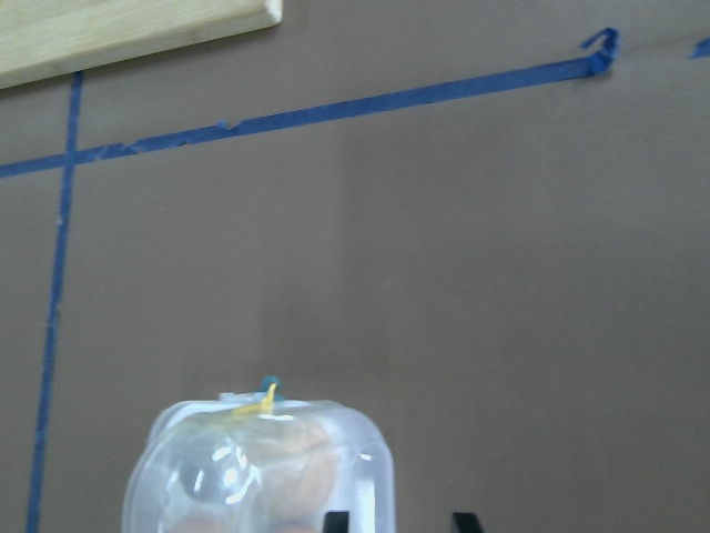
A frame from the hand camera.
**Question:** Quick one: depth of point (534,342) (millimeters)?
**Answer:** 239 millimeters

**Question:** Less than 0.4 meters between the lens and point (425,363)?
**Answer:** yes

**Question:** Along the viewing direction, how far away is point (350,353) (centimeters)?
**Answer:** 26.8 centimeters

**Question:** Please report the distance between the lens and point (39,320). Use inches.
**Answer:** 13.6 inches

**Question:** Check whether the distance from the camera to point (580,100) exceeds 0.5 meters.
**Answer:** no

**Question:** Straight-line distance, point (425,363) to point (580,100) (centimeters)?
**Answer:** 14.9 centimeters

